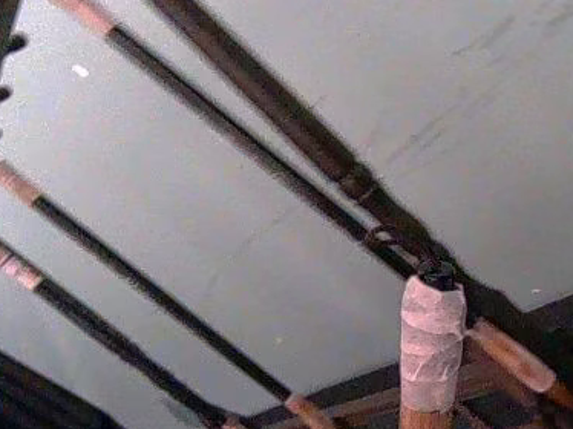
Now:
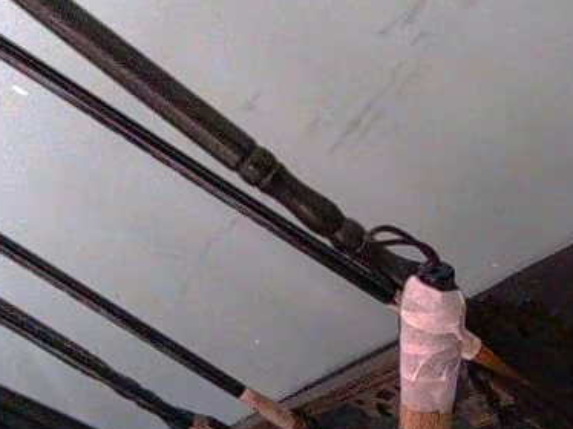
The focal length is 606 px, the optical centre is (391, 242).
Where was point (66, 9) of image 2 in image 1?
[193, 8]
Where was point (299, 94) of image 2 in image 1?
[364, 103]
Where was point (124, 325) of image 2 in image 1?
[181, 318]
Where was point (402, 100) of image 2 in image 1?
[468, 120]
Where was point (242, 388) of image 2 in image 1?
[288, 393]
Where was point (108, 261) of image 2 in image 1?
[141, 245]
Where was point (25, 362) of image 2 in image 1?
[40, 335]
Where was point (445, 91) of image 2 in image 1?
[513, 115]
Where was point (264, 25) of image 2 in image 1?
[340, 32]
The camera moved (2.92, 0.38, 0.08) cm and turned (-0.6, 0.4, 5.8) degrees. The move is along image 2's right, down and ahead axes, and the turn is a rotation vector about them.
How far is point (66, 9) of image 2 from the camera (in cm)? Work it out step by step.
Match in image 1: (193, 8)
Lens distortion: small
With the camera's turn undone = (193, 8) rotated by (0.6, -0.4, -5.8) degrees = (164, 22)
Disparity in x = 164 - 66 = 98 px
Pixels from centre = 164 - 391 = -227 px
Depth = (focal length * move right - pixels from centre * move ahead) / disparity = (606 * 2.92 - (-227) * 0.08) / 98 = (1769.52 - (-18.16)) / 98 = 1787.68 / 98 = 18.2 cm
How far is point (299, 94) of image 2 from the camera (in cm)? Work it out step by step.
Match in image 1: (364, 103)
Lens distortion: small
With the camera's turn undone = (364, 103) rotated by (0.6, -0.4, -5.8) degrees = (345, 100)
Disparity in x = 345 - 299 = 46 px
Pixels from centre = 345 - 391 = -46 px
Depth = (focal length * move right - pixels from centre * move ahead) / disparity = (606 * 2.92 - (-46) * 0.08) / 46 = (1769.52 - (-3.68)) / 46 = 1773.2 / 46 = 38.5 cm
